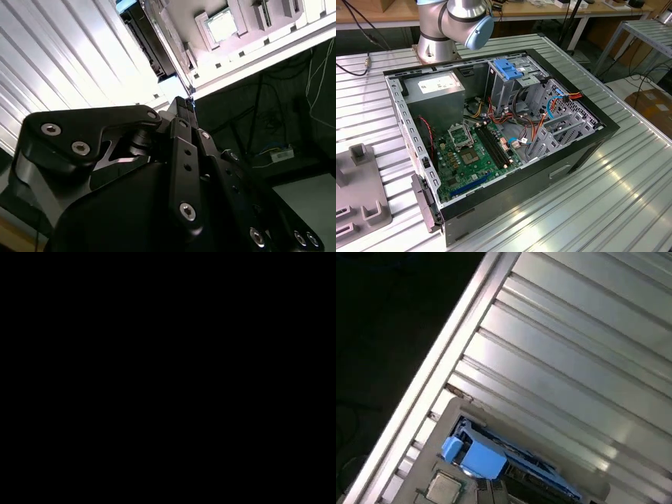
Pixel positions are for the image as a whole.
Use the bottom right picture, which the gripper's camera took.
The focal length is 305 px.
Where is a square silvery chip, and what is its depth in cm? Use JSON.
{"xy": [442, 489], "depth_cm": 34.3}
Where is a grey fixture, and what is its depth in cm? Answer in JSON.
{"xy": [415, 493], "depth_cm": 34.6}
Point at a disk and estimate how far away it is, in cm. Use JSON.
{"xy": [485, 458], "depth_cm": 20.8}
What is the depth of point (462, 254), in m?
1.227
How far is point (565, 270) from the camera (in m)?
0.376
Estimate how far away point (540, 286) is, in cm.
37.5
